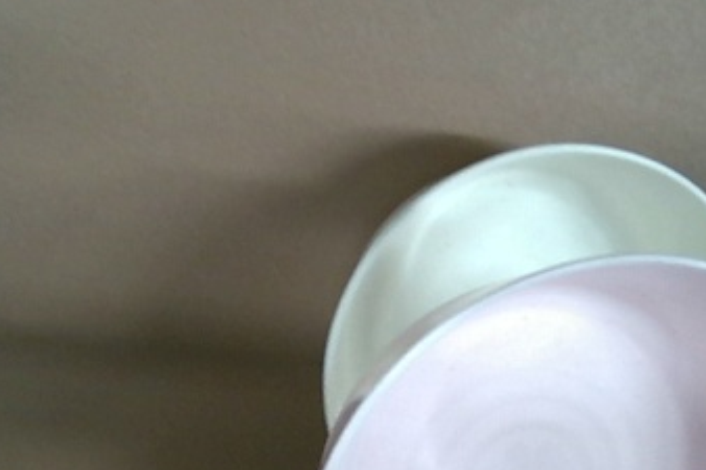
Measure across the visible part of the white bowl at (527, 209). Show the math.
Real span: about 10.4 cm
Edges: (332, 320), (696, 186)
Apparent span = sqrt((696 - 332)^2 + (320 - 186)^2) = 388 px
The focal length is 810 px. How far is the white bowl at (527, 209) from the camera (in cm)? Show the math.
Depth = focal length * real span / apparent span = 810 * 10.4 / 388 = 21.7 cm
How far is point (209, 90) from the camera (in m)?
0.221
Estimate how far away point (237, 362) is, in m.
0.242
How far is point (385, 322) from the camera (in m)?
0.226
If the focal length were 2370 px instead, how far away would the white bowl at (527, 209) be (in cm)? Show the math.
Depth = focal length * real span / apparent span = 2370 * 10.4 / 388 = 63.5 cm
